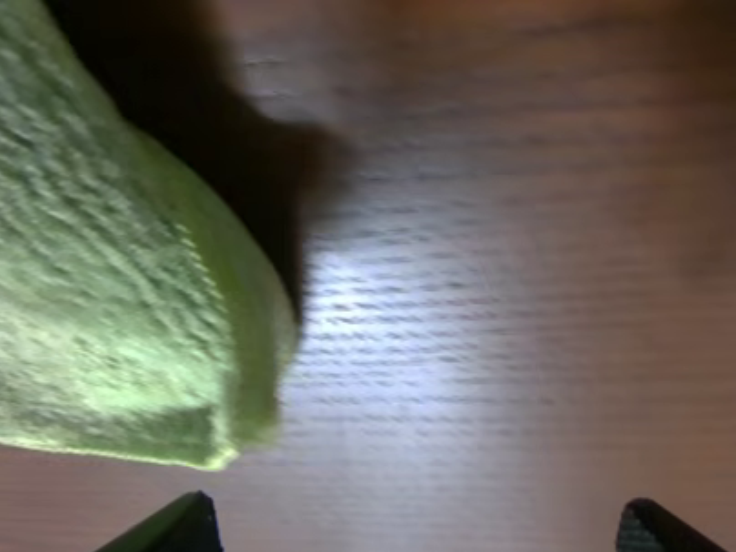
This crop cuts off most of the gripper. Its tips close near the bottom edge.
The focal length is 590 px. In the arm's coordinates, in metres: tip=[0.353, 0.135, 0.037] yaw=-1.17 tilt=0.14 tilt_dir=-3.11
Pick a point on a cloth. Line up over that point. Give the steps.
Cloth: pixel (64, 316)
Going straight down, the gripper lands at: (425, 363)
Offset right in the picture ~ -0.063 m
Offset up in the picture ~ 0.027 m
Picture right, in the arm's axes = (cos(yaw), sin(yaw)) = (cos(-1.17), sin(-1.17)) = (0.390, -0.921)
Picture up, in the arm's axes = (-sin(yaw), cos(yaw)) = (0.921, 0.390)
Move = offset right * picture right + offset up * picture up = -0.063 * (0.390, -0.921) + 0.027 * (0.921, 0.390) = (0.000, 0.069) m
Goal = tip + move = (0.353, 0.135) + (0.000, 0.069) = (0.353, 0.204) m
Length of the move = sqrt(0.000**2 + 0.069**2) = 0.069 m
Lined up before the move (within 0.02 m)? 0.069 >= 0.02, so no
